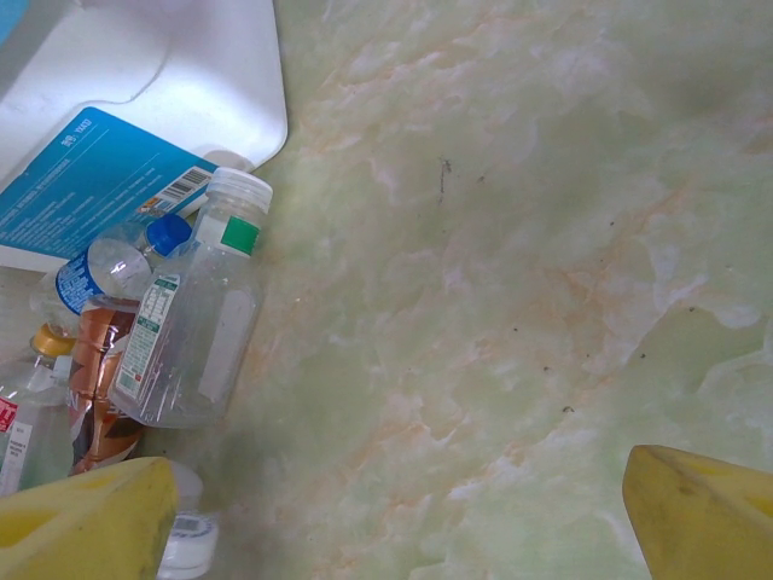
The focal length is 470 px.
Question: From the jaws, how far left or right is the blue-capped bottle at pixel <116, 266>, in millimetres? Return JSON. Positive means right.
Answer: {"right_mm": -209}

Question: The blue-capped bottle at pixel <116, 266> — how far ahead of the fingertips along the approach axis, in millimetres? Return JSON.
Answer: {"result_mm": 260}

